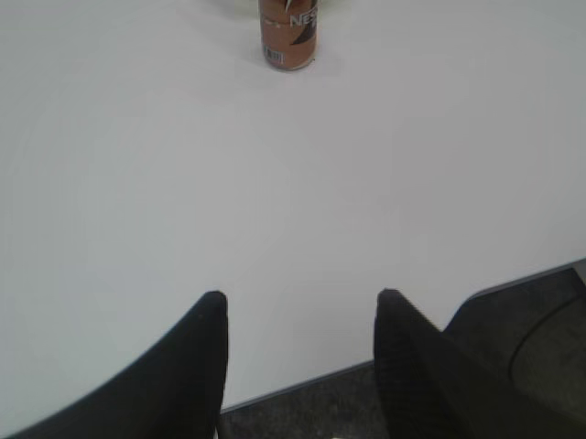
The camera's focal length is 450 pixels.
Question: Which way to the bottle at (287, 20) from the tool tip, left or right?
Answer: From what I can see, left.

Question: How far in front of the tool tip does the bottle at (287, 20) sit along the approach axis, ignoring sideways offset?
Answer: The bottle at (287, 20): 36.4 cm.

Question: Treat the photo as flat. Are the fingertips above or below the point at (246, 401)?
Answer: In the photo, the fingertips are above the point at (246, 401).

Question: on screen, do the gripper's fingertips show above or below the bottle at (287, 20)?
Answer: The gripper's fingertips appear below the bottle at (287, 20) in the image.

